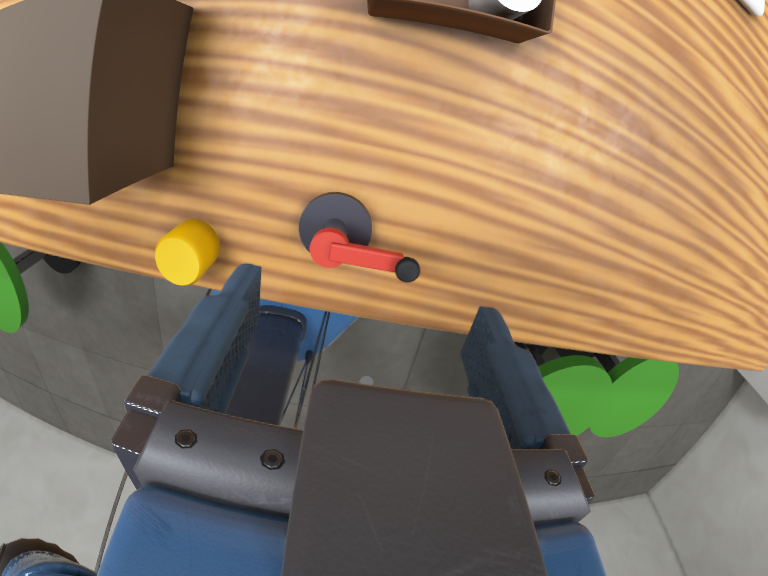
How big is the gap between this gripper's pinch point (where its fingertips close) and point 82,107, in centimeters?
32.1

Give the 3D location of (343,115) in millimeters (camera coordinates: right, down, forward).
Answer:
(-49, -209, 403)

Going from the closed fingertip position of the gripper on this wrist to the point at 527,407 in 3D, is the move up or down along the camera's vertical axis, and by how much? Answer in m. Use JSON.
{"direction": "down", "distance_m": 0.027}

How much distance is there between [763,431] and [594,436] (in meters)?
1.719

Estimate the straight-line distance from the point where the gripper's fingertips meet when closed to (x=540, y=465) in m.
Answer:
0.101

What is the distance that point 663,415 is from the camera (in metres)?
1.960

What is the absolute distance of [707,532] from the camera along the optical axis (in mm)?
1739

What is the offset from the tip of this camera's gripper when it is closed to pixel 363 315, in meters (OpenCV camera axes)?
(-0.024, 0.030, 0.385)

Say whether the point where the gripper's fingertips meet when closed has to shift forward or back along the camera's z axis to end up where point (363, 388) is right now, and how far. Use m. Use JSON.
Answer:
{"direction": "back", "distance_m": 0.104}

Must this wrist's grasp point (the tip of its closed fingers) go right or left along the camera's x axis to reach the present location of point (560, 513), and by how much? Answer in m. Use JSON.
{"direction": "right", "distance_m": 0.045}

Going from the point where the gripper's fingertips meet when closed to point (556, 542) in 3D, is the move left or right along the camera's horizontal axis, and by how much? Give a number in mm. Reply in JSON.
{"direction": "right", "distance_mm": 41}

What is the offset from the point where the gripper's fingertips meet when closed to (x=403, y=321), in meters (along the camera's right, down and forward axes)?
(0.037, 0.040, 0.392)

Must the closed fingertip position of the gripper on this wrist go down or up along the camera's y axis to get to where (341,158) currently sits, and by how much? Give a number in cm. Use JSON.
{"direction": "up", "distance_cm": 17.2}

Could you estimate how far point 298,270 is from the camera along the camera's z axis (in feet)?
1.649

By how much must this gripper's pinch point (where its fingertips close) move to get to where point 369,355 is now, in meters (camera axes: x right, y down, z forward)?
(-0.056, 0.283, 1.401)

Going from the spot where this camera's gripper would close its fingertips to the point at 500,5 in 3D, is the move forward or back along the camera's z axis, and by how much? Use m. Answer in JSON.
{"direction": "forward", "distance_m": 0.111}

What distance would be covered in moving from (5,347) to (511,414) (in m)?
3.158

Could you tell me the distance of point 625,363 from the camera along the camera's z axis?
1.029 m

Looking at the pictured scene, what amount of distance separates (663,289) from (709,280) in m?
0.145

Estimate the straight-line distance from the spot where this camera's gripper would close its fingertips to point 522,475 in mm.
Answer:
101
